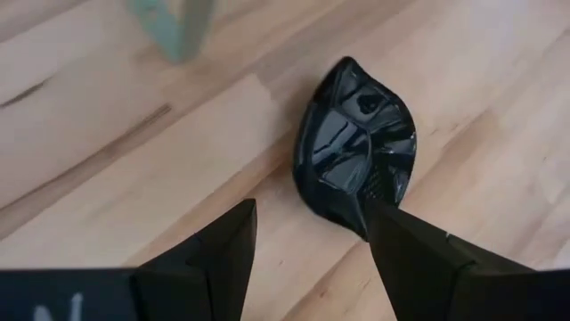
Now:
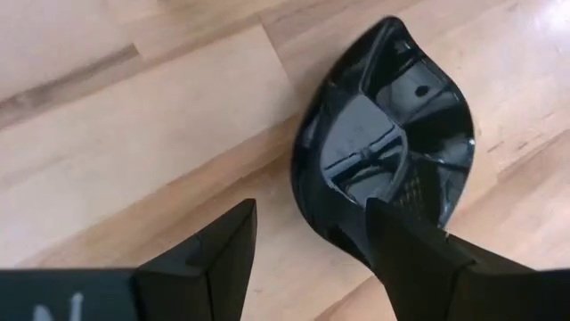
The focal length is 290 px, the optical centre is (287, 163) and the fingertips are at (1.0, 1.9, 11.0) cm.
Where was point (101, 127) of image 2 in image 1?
[154, 164]
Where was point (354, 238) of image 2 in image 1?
[342, 213]
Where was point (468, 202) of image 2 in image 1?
[418, 178]
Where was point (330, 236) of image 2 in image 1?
[327, 214]
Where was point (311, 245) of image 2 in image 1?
[312, 224]
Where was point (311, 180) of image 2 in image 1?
[307, 179]
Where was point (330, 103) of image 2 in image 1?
[314, 117]
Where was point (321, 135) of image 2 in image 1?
[310, 142]
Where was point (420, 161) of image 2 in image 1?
[378, 154]
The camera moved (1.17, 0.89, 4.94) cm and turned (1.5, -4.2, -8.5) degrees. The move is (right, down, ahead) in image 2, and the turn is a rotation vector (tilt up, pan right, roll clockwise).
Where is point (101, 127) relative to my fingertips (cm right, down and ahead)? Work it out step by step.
Same point in image 1: (154, 164)
Lens distortion: small
With the camera's turn undone = (154, 164) rotated by (-1.5, 4.2, 8.5) degrees = (180, 154)
Disparity in x = 180 - 101 = 79 px
Pixels from centre = 180 - 287 = -107 px
Depth = (focal length · move right - pixels from centre · move ahead) / disparity = (290 · 1.17 - (-107) · 4.94) / 79 = (339.3 - (-528.58)) / 79 = 867.88 / 79 = 11.0 cm
Right of the camera = (x - centre x) · depth / focal length = (101 - 287) · 11.0 / 290 = -7.1 cm
Down from the camera = (y - centre y) · depth / focal length = (127 - 163) · 11.0 / 290 = -1.4 cm
From the fingertips = (right, down, depth) - fingertips = (-7.1, -1.4, 11.0) - (1.0, 1.9, 11.0) = (-8.1, -3.3, 0.0) cm
Between the fingers? no
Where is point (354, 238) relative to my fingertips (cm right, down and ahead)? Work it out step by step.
Same point in image 1: (342, 213)
Lens distortion: small
With the camera's turn undone = (342, 213) rotated by (-1.5, 4.2, 8.5) degrees = (356, 231)
Disparity in y = 231 - 238 = -7 px, too small to triangulate
Estimated depth ≈ 12.1 cm
Right of the camera = (x - centre x) · depth / focal length = (354 - 287) · 12.1 / 290 = 2.8 cm
Down from the camera = (y - centre y) · depth / focal length = (238 - 163) · 12.1 / 290 = 3.1 cm
From the fingertips = (right, down, depth) - fingertips = (2.8, 3.1, 12.1) - (1.0, 1.9, 11.0) = (1.8, 1.2, 1.1) cm
Between the fingers? maybe
